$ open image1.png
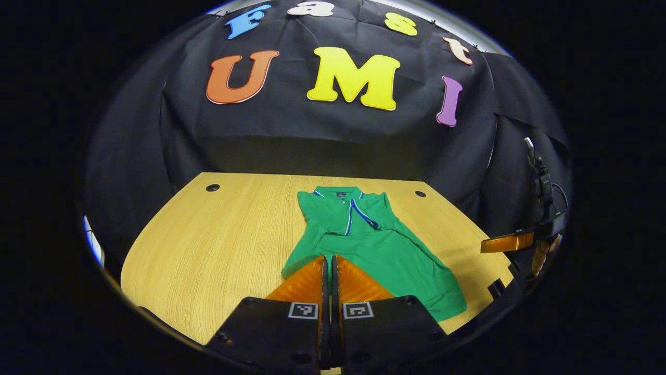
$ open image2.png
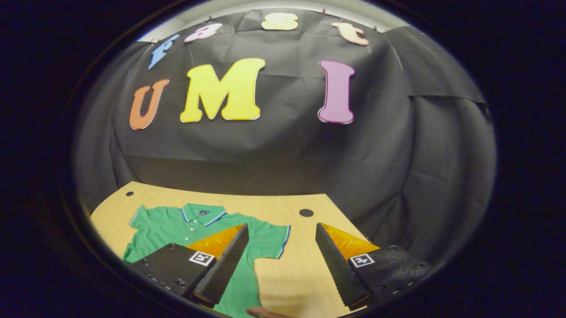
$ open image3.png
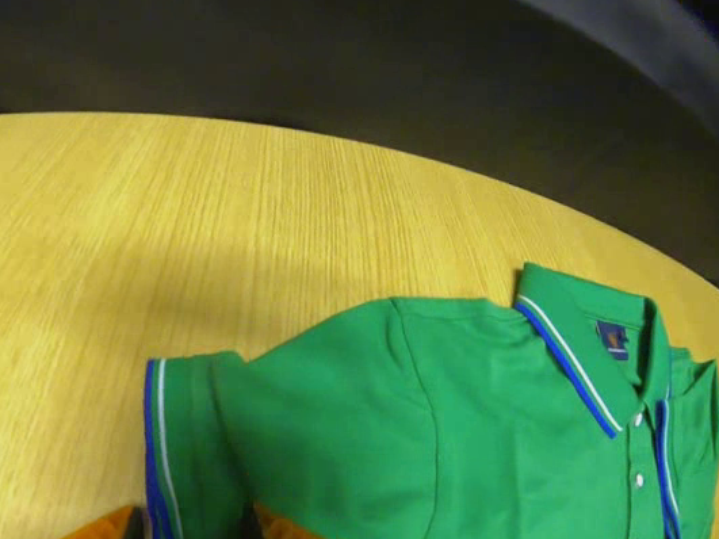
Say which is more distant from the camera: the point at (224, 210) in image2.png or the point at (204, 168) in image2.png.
the point at (204, 168) in image2.png
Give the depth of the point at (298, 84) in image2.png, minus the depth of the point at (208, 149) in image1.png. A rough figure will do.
-7 centimetres
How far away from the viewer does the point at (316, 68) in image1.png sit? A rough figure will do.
45 centimetres
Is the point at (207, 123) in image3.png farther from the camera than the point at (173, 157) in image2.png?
no
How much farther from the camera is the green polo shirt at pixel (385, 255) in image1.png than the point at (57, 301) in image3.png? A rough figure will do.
15 centimetres
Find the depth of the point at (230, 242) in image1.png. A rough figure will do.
29 centimetres
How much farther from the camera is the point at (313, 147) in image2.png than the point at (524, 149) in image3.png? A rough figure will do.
24 centimetres
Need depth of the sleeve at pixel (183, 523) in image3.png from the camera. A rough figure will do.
11 centimetres
